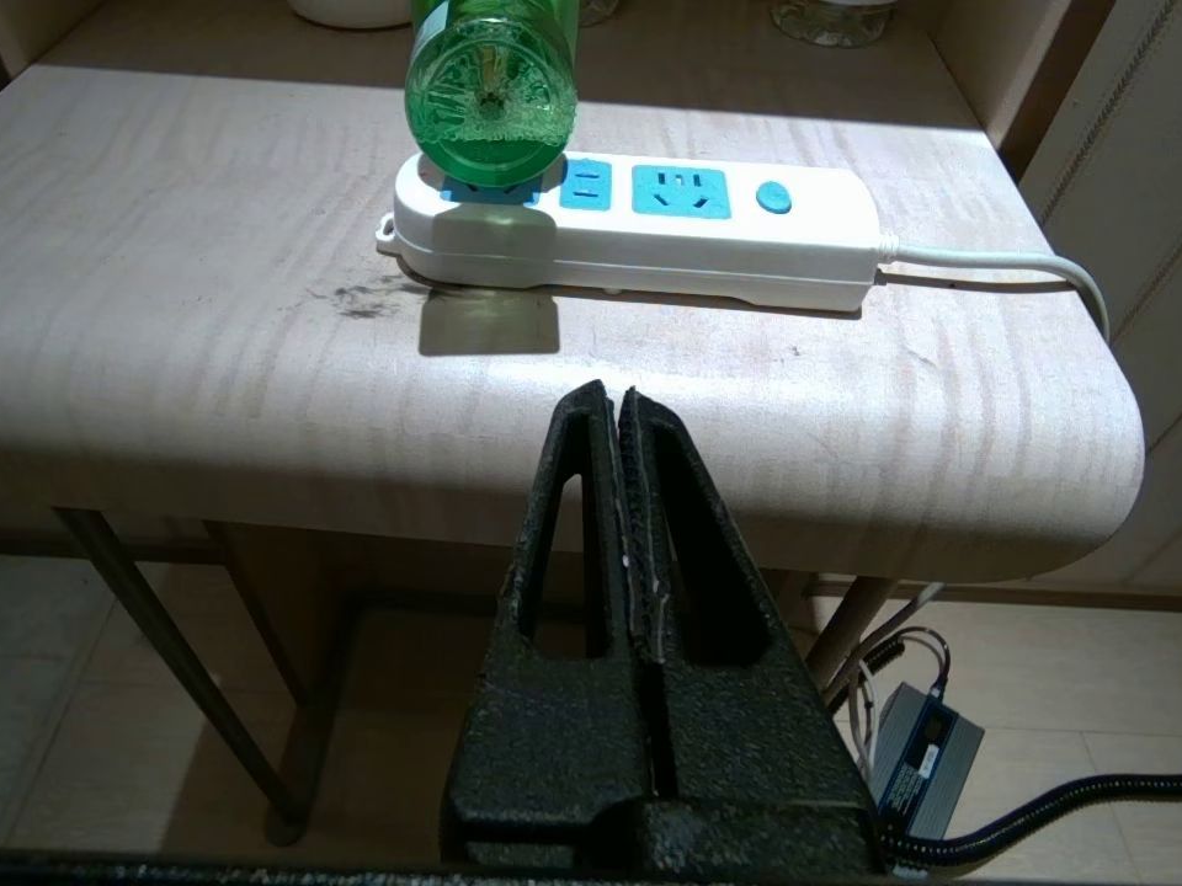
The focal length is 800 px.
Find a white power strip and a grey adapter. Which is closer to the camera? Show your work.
White power strip: at (691, 235), depth ≈ 26.9 cm
Grey adapter: at (925, 764), depth ≈ 98.7 cm
Comparison: 26.9 < 98.7
Closer: white power strip
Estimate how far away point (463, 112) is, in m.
0.200
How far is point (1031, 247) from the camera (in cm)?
32.3
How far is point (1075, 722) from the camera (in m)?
1.071
